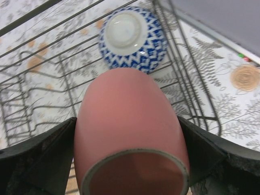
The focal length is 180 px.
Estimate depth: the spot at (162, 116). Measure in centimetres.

Approx. 9.9 centimetres

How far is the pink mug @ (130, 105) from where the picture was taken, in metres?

Approx. 0.099 metres

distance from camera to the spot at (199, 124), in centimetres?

Approx. 28.3 centimetres

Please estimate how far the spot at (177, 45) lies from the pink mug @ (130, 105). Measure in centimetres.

Approx. 24.1 centimetres

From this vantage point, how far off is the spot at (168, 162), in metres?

Approx. 0.087 metres

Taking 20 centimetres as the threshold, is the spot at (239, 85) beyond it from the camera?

Yes

